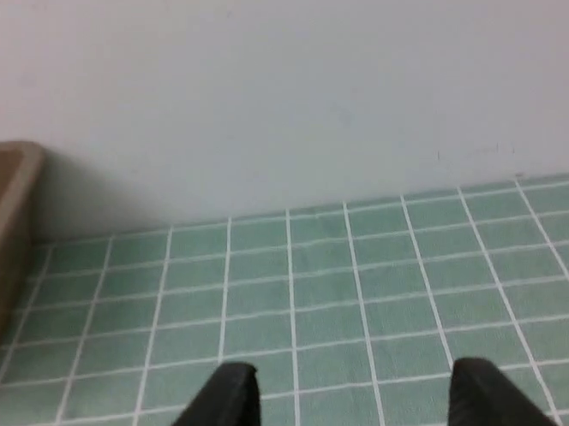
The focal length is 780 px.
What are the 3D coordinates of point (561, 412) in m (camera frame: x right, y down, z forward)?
(0.152, 0.110, 0.418)

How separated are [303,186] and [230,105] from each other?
9.2cm

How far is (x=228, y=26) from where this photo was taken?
22.13 inches

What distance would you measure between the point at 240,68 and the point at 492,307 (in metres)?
0.251

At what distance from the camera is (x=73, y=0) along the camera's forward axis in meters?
0.552

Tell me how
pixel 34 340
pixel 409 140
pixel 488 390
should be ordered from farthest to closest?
pixel 409 140
pixel 34 340
pixel 488 390

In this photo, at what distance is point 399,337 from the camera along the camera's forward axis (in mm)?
489

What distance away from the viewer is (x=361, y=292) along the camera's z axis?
1.753 feet

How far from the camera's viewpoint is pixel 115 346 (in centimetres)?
52.4

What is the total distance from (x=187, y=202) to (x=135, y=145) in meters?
0.063

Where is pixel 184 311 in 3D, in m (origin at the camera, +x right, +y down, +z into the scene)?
(-0.069, 0.069, 0.545)

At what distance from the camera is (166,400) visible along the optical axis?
0.473 metres

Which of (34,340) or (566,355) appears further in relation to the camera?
(34,340)

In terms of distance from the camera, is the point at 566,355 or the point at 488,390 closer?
the point at 488,390

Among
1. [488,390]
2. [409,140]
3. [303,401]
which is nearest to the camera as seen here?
[488,390]

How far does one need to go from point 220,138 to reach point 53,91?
0.127 metres

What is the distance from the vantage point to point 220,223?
0.638 metres

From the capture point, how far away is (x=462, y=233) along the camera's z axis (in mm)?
575

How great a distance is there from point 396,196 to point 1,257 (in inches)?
11.93

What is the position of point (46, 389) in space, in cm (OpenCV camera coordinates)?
(-14.9, 11.1, 49.9)

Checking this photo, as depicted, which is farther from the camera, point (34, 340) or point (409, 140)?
point (409, 140)

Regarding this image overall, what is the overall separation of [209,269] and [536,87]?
0.286 metres

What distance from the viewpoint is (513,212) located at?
59.0 cm
